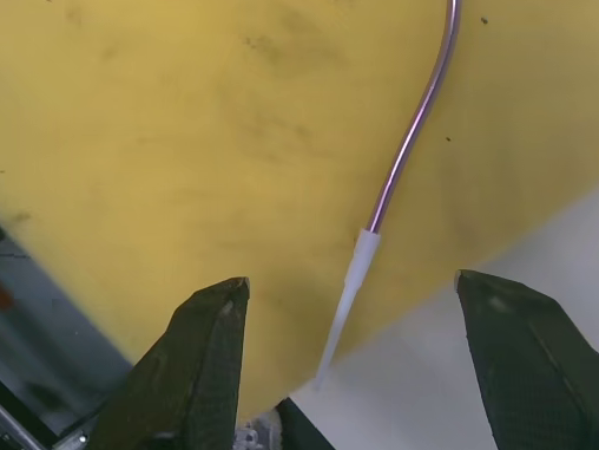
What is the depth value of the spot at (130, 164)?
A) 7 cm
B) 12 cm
B) 12 cm
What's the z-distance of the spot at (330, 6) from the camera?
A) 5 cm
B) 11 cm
B) 11 cm
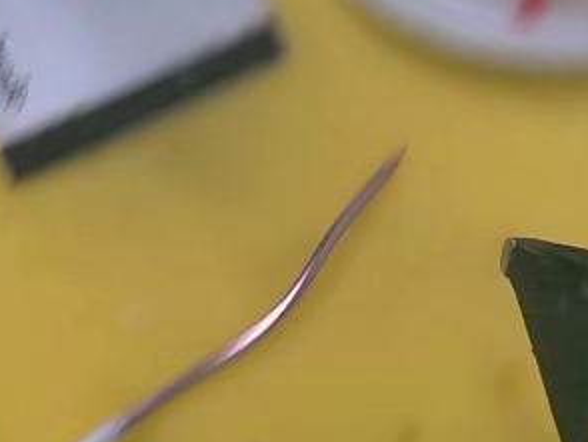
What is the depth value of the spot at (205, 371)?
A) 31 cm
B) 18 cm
B) 18 cm
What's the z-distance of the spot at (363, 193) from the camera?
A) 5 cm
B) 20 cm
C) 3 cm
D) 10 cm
B) 20 cm
